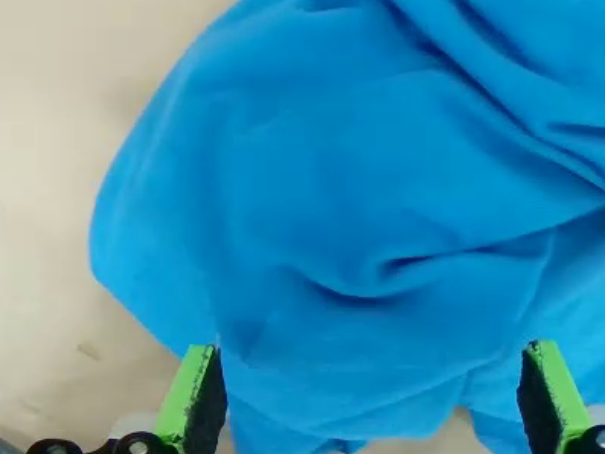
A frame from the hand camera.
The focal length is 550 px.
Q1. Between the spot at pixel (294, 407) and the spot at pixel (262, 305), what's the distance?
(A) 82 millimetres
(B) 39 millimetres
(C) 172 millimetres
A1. (B)

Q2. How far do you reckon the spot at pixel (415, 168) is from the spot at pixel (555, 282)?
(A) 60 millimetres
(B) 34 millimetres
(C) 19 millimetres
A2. (A)

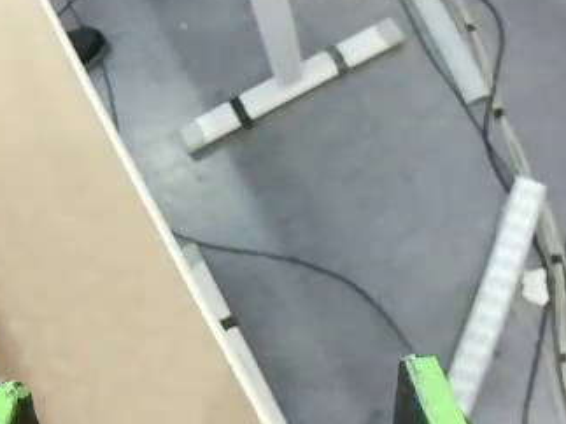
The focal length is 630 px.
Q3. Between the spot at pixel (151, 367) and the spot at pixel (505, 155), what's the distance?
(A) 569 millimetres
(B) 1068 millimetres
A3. (B)

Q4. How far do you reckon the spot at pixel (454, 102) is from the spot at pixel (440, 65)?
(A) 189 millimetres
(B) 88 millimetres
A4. (B)

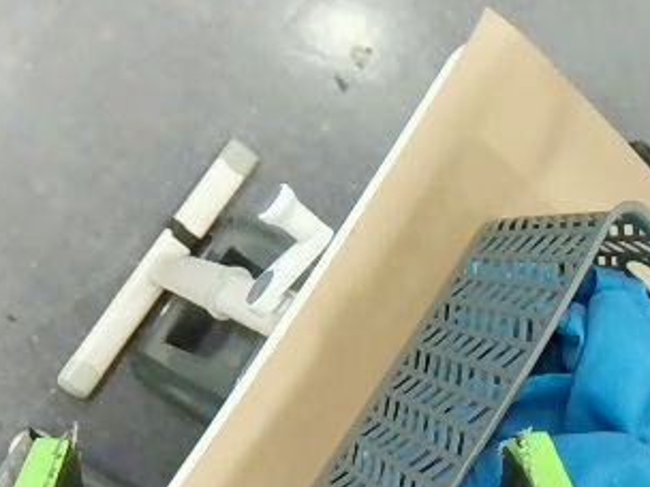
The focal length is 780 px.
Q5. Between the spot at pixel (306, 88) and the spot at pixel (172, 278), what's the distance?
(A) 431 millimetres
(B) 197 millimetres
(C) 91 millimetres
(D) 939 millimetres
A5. (A)

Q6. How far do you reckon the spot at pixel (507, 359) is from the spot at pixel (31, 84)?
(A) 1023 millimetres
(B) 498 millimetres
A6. (A)

